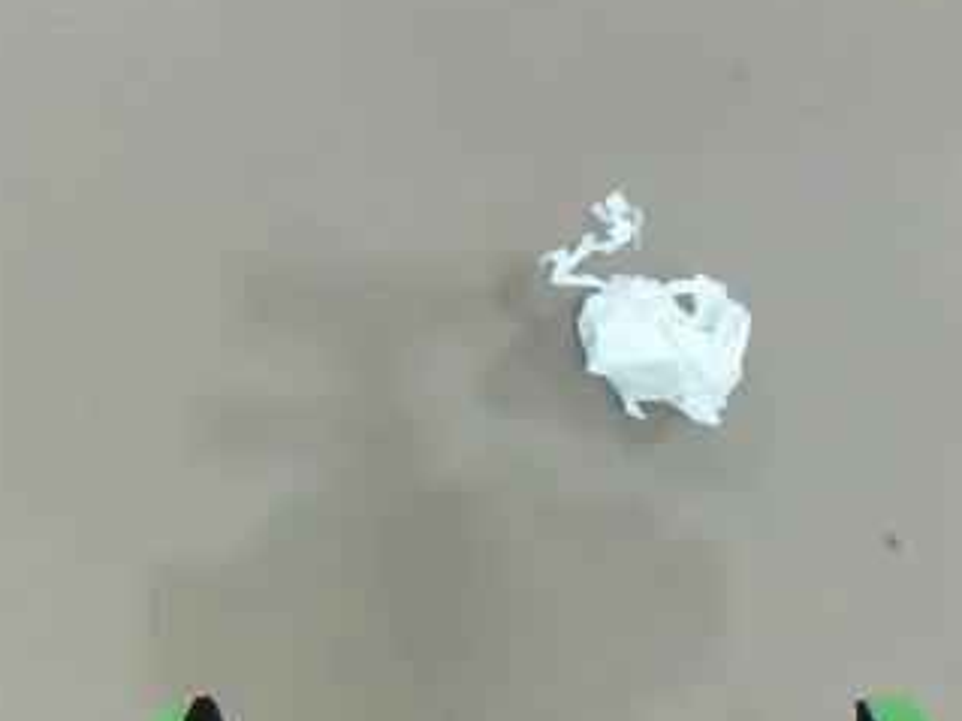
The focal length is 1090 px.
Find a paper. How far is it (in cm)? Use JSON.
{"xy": [661, 342], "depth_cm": 28.2}
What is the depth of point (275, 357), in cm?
29.3
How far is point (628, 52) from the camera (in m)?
0.310
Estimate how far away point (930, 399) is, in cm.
32.5
